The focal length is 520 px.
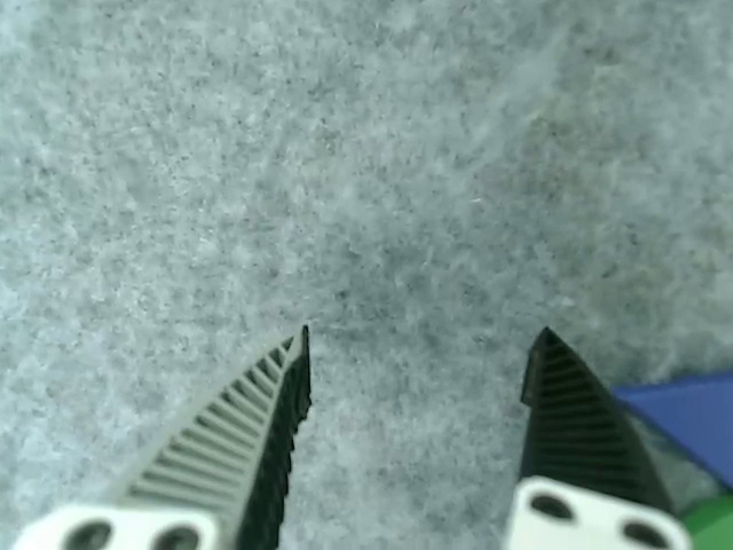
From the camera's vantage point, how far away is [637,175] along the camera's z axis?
137 millimetres

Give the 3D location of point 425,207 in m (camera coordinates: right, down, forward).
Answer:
(0.016, -0.018, 0.137)

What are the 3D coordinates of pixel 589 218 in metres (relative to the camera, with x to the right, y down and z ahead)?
(0.059, -0.016, 0.138)

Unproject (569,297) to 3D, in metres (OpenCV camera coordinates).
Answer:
(0.055, 0.006, 0.141)

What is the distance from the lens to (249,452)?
0.284 ft

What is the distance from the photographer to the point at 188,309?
0.14 meters

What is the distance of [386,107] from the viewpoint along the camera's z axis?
134 millimetres

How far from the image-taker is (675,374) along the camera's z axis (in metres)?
0.14

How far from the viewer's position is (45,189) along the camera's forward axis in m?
0.14

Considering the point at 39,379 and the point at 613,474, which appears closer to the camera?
the point at 613,474

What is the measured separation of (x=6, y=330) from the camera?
0.464 feet

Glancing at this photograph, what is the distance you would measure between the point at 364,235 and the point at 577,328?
0.06 metres

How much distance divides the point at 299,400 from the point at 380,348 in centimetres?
3.5

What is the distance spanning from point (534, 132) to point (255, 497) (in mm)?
109

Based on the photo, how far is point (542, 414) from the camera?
0.10m

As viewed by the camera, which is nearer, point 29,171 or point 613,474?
point 613,474

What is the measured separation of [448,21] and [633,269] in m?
0.08

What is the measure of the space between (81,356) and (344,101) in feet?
0.32

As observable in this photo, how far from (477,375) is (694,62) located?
0.10 m

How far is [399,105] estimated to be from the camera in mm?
134
